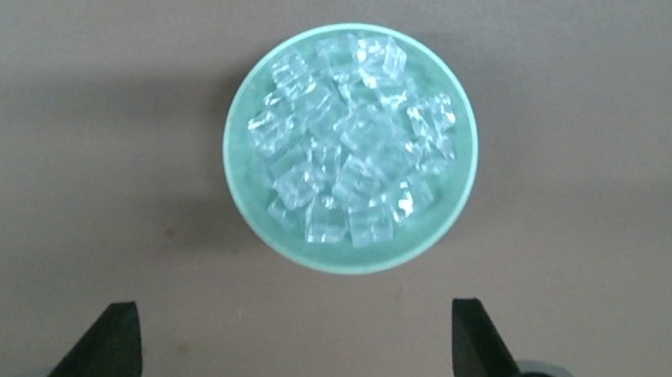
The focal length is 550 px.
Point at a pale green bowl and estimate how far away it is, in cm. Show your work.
Location: (428, 224)
Endpoints: (261, 59), (439, 237)
Size in pixels = √((439 - 261)² + (237 - 59)²) = 252 px
Real size ≈ 13.3 cm
Depth = focal length × real size / size in pixels = 550 × 13.3 / 252 = 29.0 cm
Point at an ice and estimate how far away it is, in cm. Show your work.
Location: (323, 227)
Endpoints: (326, 196), (326, 241)
Size in pixels = 241 - 196 = 45 px
Real size ≈ 2.5 cm
Depth = focal length × real size / size in pixels = 550 × 2.5 / 45 = 30.6 cm
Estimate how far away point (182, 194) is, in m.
0.347
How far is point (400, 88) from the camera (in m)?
0.292
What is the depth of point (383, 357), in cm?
36.1
